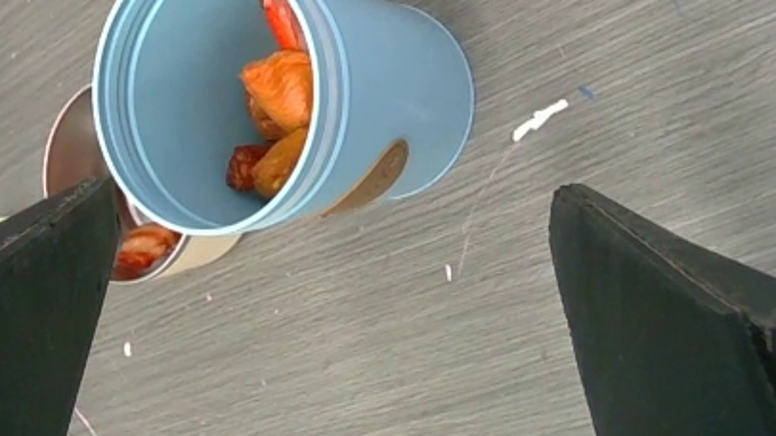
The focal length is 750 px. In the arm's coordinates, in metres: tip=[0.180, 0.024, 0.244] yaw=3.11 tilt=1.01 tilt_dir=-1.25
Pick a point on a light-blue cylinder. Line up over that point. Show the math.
Light-blue cylinder: pixel (371, 90)
Going straight down, the gripper lands at: (577, 164)
Gap right in the image ≈ -0.050 m
Gap up in the image ≈ 0.030 m
Image right, in the arm's axes = (cos(yaw), sin(yaw)) = (cos(3.11), sin(3.11)) = (-1.000, 0.032)
Image up, in the arm's axes = (-sin(yaw), cos(yaw)) = (-0.032, -1.000)
Move = gap right · image right + gap up · image up = -0.050 · (-1.000, 0.032) + 0.030 · (-0.032, -1.000) = (0.049, -0.032) m
Target = tip + move = (0.180, 0.024) + (0.049, -0.032) = (0.229, -0.008) m
Distance to move = √(0.049² + (-0.032)²) = 0.059 m
Already lined up (within 0.02 m)? 0.059 ≥ 0.02, so no
